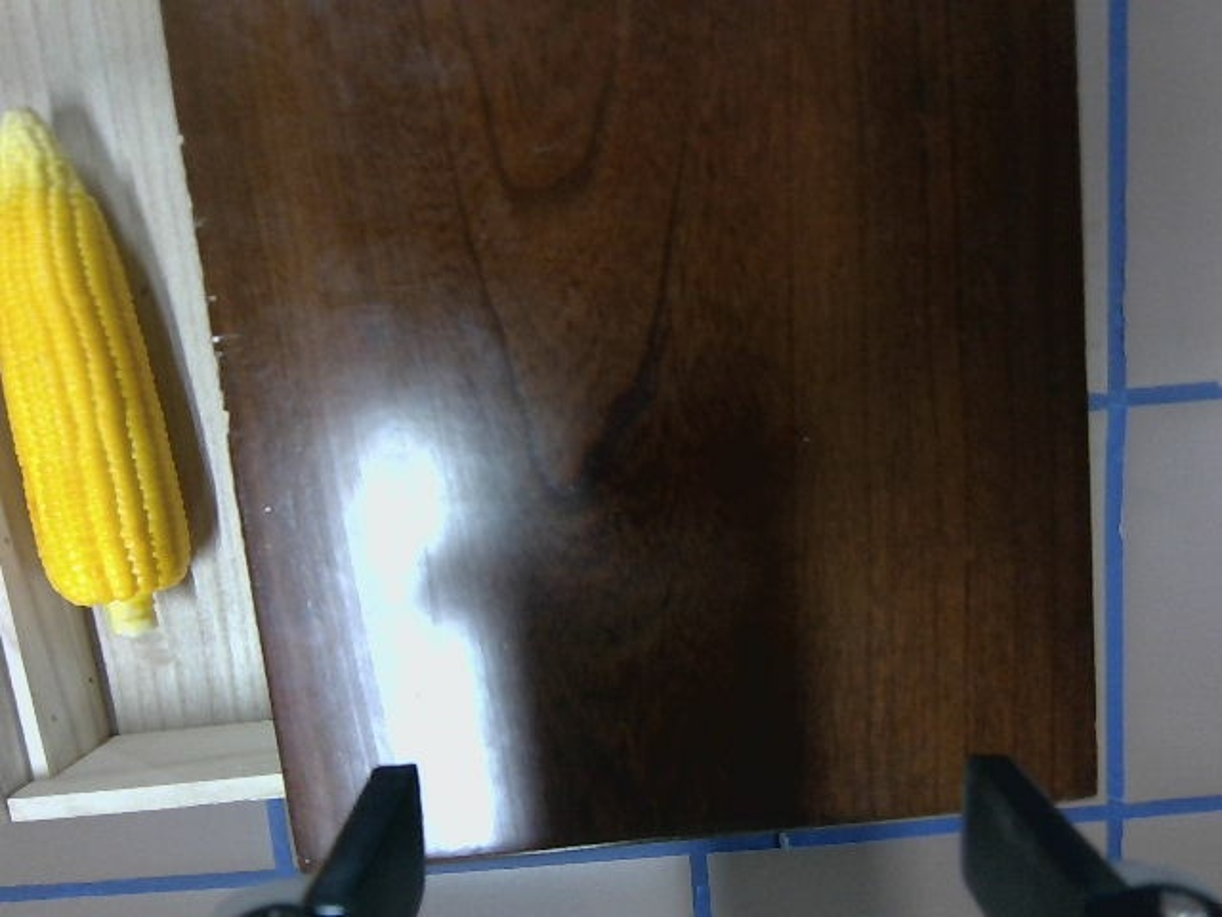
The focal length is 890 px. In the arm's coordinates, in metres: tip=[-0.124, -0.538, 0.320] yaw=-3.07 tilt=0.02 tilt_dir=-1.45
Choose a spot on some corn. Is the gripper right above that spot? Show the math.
Corn: pixel (104, 497)
Going straight down, the gripper lands at: (660, 615)
Error right in the image ≈ -0.204 m
Error up in the image ≈ 0.033 m
Image right, in the arm's axes = (cos(yaw), sin(yaw)) = (cos(-3.07), sin(-3.07)) = (-0.997, -0.072)
Image up, in the arm's axes = (-sin(yaw), cos(yaw)) = (0.072, -0.997)
Move = error right × image right + error up × image up = -0.204 × (-0.997, -0.072) + 0.033 × (0.072, -0.997) = (0.206, -0.018) m
New position = tip + move = (-0.124, -0.538) + (0.206, -0.018) = (0.082, -0.556) m
Distance to move = √(0.206² + (-0.018)²) = 0.207 m
Lined up (within 0.02 m)? 0.207 ≥ 0.02, so no
